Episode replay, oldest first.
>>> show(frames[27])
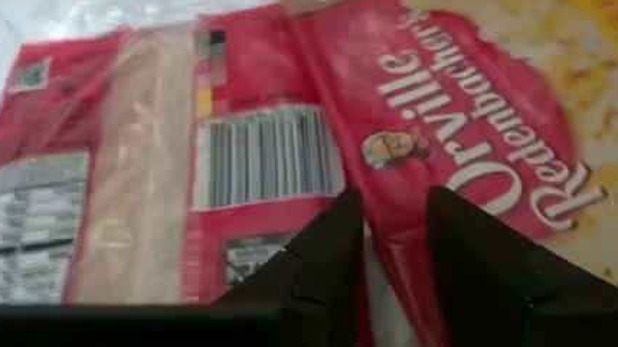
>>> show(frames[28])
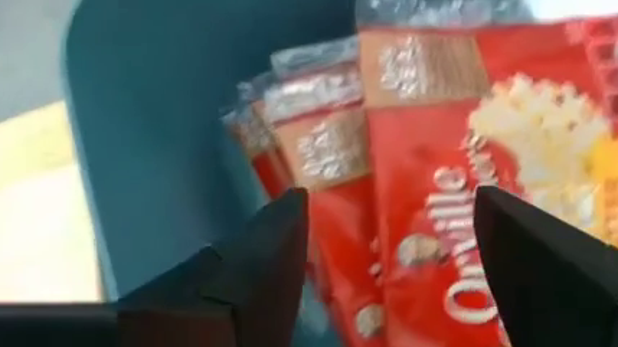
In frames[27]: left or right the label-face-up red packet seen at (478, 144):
Right.
